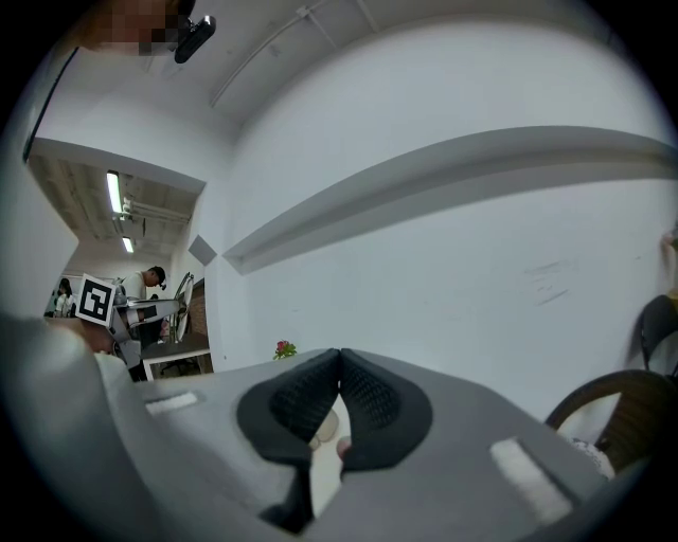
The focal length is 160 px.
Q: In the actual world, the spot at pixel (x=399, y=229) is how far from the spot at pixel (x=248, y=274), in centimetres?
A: 109 centimetres.
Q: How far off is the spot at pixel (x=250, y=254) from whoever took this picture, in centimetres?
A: 112 centimetres.
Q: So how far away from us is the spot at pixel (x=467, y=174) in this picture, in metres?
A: 0.46 metres.
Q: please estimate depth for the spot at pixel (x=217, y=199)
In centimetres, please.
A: 108 centimetres.
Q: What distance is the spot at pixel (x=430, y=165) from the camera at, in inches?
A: 19 inches.
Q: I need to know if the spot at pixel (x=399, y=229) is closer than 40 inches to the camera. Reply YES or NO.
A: YES.
